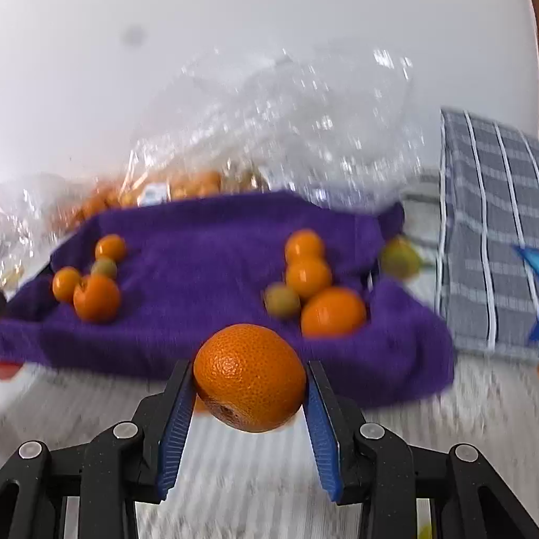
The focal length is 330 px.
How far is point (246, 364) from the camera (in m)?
0.103
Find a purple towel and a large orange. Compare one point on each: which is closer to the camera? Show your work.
Purple towel: pixel (199, 264), depth ≈ 30.3 cm
Large orange: pixel (249, 375), depth ≈ 10.1 cm
Depths: 10.1 < 30.3
Answer: large orange
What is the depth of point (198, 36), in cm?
37.5
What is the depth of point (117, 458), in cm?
6.6
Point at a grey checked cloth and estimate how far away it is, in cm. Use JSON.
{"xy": [510, 190], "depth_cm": 23.3}
